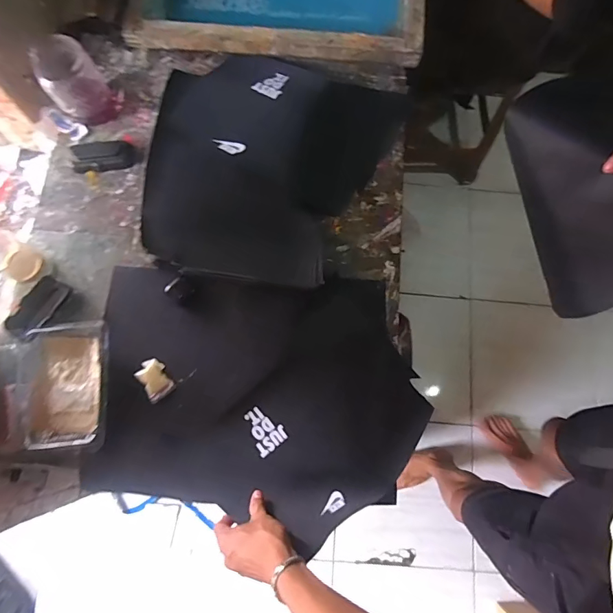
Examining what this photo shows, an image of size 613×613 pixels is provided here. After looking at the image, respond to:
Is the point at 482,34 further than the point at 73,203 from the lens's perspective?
Yes

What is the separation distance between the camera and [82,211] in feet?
2.378

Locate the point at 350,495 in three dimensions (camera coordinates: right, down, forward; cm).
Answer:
(6.3, 27.4, 60.7)

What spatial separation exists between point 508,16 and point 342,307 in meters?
0.679

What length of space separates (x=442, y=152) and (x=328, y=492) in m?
1.086

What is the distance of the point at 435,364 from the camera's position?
1.297m

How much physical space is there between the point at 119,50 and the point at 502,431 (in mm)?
1301

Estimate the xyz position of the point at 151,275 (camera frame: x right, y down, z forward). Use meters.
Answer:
(-0.250, -0.049, 0.678)

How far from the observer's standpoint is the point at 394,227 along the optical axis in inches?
29.09

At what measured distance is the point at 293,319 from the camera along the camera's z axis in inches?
27.95

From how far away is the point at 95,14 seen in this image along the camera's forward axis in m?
0.801

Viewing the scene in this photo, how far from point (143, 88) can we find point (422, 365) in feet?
3.358

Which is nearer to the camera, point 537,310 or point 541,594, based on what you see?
point 541,594

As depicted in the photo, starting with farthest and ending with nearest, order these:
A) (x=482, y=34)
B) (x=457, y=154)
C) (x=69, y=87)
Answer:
(x=457, y=154)
(x=482, y=34)
(x=69, y=87)

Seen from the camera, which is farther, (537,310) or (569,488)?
(537,310)

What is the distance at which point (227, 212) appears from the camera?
0.697 meters

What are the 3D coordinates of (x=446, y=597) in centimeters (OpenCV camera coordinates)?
(37.3, 77.5, 111.9)

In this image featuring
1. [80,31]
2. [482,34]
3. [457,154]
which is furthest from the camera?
[457,154]

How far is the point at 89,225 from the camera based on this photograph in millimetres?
714

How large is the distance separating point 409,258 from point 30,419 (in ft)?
3.493

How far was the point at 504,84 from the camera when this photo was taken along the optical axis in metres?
1.011

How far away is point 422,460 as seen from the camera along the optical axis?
1.146 m

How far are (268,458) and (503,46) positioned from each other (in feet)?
3.148
